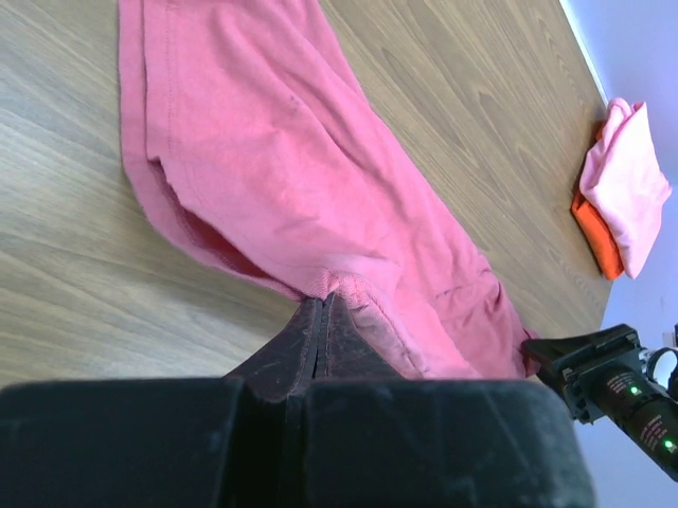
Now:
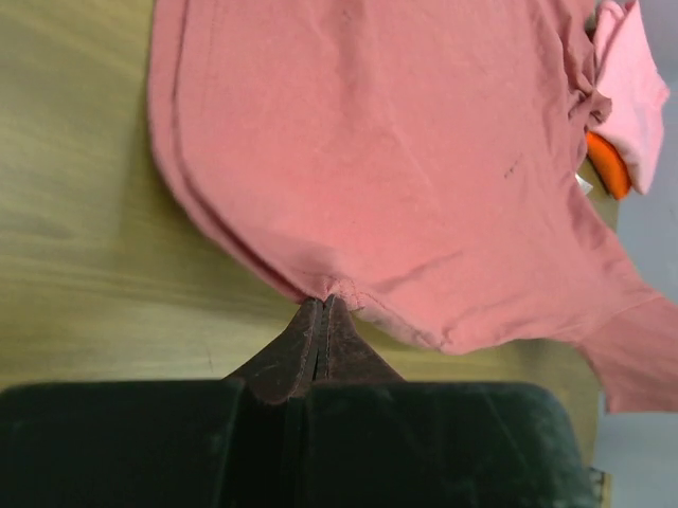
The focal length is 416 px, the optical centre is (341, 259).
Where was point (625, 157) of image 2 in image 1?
[618, 238]
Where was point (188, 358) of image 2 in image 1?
[169, 273]
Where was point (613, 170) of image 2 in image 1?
[605, 249]
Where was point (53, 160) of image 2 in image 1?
[113, 99]
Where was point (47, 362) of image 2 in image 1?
[67, 237]
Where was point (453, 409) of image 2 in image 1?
on the gripper
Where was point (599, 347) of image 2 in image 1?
hidden
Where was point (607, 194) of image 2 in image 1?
[600, 273]
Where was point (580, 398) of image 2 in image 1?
hidden
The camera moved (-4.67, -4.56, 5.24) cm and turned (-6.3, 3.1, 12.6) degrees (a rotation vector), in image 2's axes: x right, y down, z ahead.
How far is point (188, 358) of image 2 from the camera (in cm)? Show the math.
In image 1: (169, 273)
Lens distortion: small
Without the rotation = (169, 273) rotated by (6.3, -3.1, -12.6) degrees = (145, 268)
Parallax in y = 268 - 358 = -90 px
Pixels from centre = 268 - 259 = 9 px
Depth = (focal length * move down - pixels from centre * move ahead) / parallax = (416 * (-4.56) - 9 * 5.24) / (-90) = (-1896.96 - 47.16) / (-90) = -1944.12 / (-90) = 21.6 cm
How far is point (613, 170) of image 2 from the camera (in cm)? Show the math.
In image 1: (605, 249)
Lens distortion: small
Without the rotation = (605, 249) rotated by (6.3, -3.1, -12.6) degrees = (565, 150)
Parallax in x = 565 - 613 = -48 px
Pixels from centre = 565 - 341 = 224 px
Depth = (focal length * move right - pixels from centre * move ahead) / parallax = (416 * (-4.67) - 224 * 5.24) / (-48) = (-1942.72 - 1173.76) / (-48) = -3116.48 / (-48) = 64.9 cm
